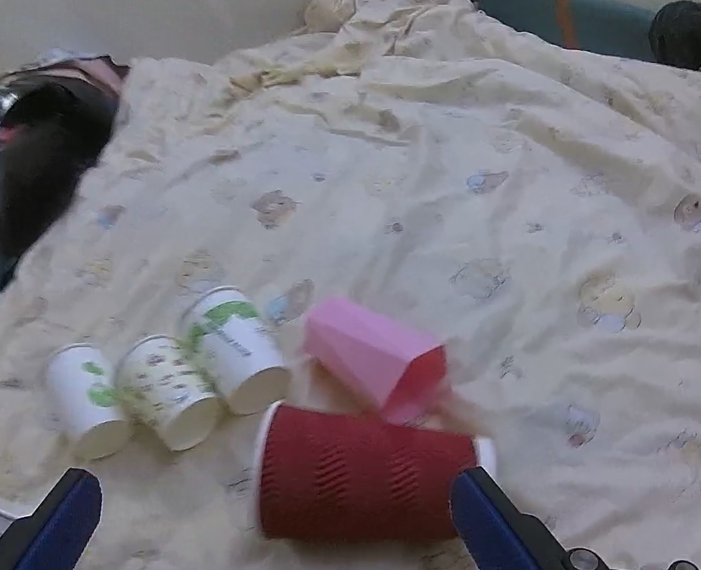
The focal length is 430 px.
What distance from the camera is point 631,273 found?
337 mm

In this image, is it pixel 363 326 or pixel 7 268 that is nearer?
pixel 363 326

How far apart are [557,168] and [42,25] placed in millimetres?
1698

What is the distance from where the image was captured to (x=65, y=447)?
308 millimetres

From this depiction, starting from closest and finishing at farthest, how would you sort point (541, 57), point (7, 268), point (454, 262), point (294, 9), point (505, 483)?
1. point (505, 483)
2. point (454, 262)
3. point (7, 268)
4. point (541, 57)
5. point (294, 9)

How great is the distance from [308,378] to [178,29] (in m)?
1.51

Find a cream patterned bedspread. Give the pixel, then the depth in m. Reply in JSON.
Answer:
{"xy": [498, 203], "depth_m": 0.438}

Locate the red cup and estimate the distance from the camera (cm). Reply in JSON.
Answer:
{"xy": [362, 485], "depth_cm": 20.1}

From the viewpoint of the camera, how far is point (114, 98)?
1.02 meters

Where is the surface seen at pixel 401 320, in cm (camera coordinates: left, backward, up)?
(-4.2, -34.8, -2.8)

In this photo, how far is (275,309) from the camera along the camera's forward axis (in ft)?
1.26

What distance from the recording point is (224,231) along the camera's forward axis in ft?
1.65

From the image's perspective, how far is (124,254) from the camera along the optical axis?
0.51 metres

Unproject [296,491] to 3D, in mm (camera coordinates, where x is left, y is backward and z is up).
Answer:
(25, -198, -105)

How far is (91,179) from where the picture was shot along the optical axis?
683mm

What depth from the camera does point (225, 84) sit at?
105.3 centimetres

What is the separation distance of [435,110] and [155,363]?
0.57 meters

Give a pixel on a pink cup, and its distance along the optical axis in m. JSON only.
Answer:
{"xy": [371, 361], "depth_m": 0.275}

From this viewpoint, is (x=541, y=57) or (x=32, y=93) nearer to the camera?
(x=541, y=57)

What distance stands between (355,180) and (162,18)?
129.1 centimetres
